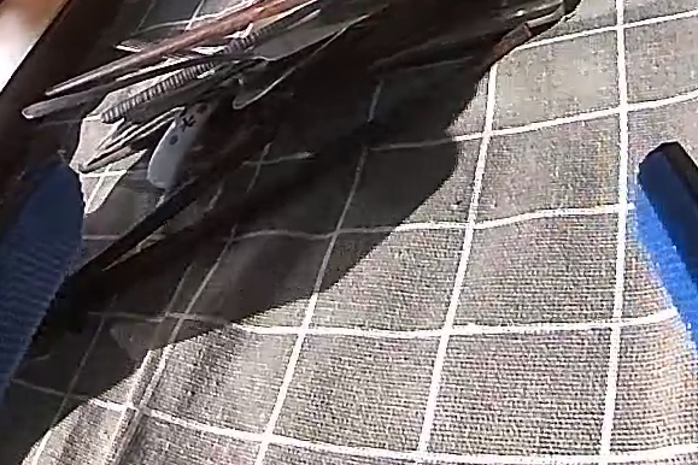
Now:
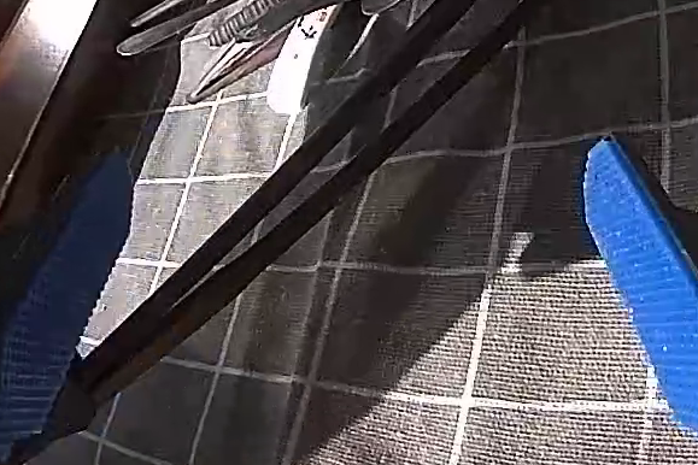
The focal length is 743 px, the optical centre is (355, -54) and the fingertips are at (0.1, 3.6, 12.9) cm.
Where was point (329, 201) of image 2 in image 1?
[184, 265]
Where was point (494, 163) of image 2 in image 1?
[321, 244]
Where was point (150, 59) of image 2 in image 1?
[53, 131]
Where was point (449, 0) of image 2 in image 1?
[308, 106]
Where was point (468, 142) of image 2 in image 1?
[303, 226]
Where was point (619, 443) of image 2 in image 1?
out of view
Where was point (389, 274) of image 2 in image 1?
[221, 327]
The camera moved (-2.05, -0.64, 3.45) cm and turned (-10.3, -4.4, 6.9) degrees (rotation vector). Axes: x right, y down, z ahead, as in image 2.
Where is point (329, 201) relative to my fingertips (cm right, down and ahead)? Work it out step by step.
Same point in image 1: (184, 265)
Lens distortion: too large to triangulate
Estimated depth ≈ 19.2 cm
Right of the camera ≈ -0.7 cm
Down from the camera ≈ 6.9 cm
Offset = (right, down, depth) - fingertips = (-0.7, 6.9, 19.2) - (0.1, 3.6, 12.9) = (-0.8, 3.3, 6.3) cm
Is that point where the fingertips would close? no
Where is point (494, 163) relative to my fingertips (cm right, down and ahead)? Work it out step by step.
Same point in image 1: (321, 244)
Lens distortion: noticeable, but triangulation still works here
With the camera's turn undone = (321, 244) rotated by (10.3, 4.4, -6.9) degrees = (405, 97)
Disparity in x = 405 - 494 = -89 px
Pixels from centre = 405 - 355 = 50 px
Depth = (focal length · move right - pixels from centre · move ahead) / disparity = (743 · (-2.05) - 50 · 3.45) / (-89) = (-1523.15 - 172.5) / (-89) = -1695.65 / (-89) = 19.1 cm
Right of the camera ≈ 3.7 cm
Down from the camera ≈ 5.8 cm
Offset = (right, down, depth) - fingertips = (3.7, 5.8, 19.1) - (0.1, 3.6, 12.9) = (3.6, 2.2, 6.2) cm
Is that point where the fingertips would close? no
